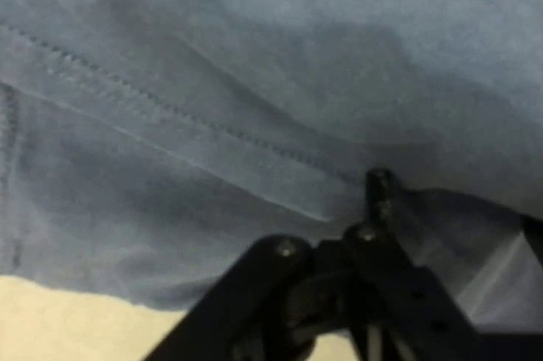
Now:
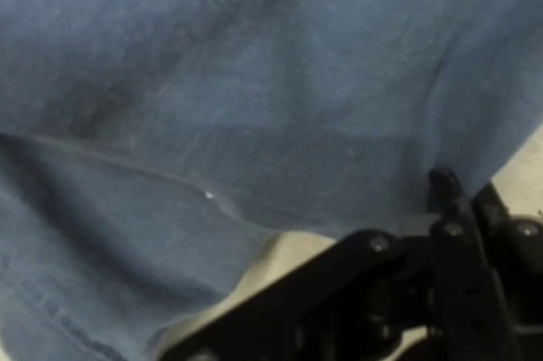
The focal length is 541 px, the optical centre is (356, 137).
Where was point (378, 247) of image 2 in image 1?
on the gripper
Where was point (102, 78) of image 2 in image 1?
out of view
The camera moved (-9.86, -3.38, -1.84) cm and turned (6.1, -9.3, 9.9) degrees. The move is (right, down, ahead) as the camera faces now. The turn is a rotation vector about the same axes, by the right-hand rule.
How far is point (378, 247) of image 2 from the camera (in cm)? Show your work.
Same point in image 1: it moves with the camera, so can't triangulate
Estimated depth ≈ 11.8 cm
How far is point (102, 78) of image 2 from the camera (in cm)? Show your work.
Same point in image 1: out of view, so can't triangulate
Estimated depth ≈ 14.1 cm
